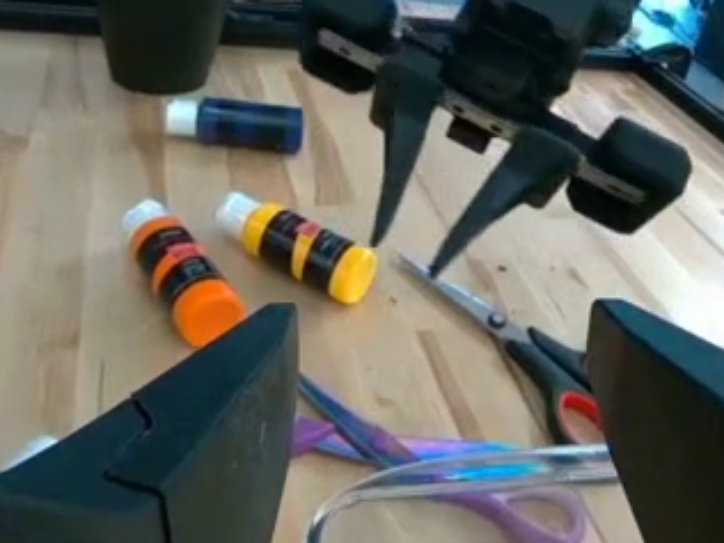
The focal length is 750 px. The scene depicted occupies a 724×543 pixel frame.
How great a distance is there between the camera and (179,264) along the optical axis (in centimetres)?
38.9

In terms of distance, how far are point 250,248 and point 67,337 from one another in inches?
4.43

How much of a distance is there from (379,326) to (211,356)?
338 millimetres

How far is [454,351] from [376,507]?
11.4 cm

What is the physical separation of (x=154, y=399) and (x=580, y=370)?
364 millimetres

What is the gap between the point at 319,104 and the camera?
0.643 m

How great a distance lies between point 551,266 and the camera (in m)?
0.499

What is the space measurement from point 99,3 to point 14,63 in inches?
3.99

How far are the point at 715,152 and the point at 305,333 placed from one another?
0.491 metres

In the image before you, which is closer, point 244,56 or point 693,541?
point 693,541

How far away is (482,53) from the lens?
1.062 feet

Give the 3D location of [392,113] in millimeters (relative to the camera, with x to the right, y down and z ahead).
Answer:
(14, -70, 330)

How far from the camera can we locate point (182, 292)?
0.379m

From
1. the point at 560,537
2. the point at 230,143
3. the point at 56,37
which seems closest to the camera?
the point at 560,537

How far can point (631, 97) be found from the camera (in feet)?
2.576

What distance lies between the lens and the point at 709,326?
1.556 ft

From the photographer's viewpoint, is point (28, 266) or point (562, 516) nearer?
point (562, 516)

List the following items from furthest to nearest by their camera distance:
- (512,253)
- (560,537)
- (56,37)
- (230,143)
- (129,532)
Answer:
(56,37) > (230,143) > (512,253) > (560,537) > (129,532)

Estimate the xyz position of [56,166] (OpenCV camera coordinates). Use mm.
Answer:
(-202, -70, 501)

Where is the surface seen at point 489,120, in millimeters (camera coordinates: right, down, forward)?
(59, -71, 344)

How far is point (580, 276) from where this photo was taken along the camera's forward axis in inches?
19.57

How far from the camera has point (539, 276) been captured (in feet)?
1.606

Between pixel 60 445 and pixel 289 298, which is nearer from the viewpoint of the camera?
pixel 60 445
